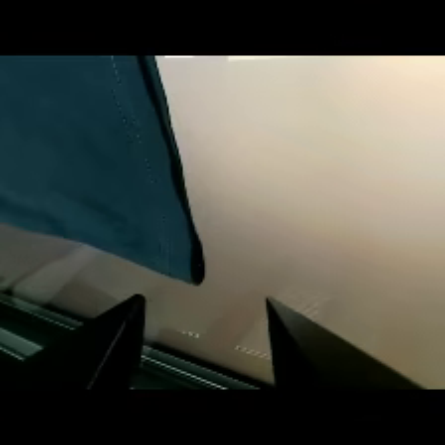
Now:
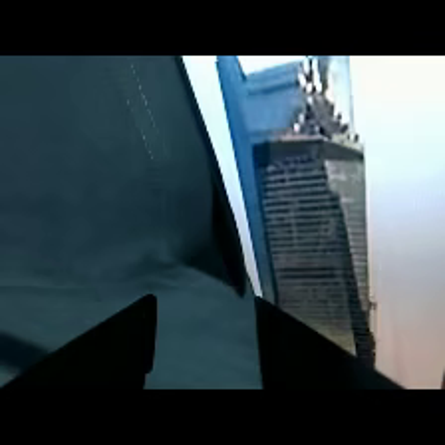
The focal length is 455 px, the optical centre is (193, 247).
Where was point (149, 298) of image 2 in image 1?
on the gripper
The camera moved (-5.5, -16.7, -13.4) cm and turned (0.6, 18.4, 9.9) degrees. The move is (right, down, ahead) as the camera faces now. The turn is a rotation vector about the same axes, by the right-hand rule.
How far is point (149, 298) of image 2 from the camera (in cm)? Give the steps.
Match in image 1: it moves with the camera, so can't triangulate
Depth ≈ 16.0 cm
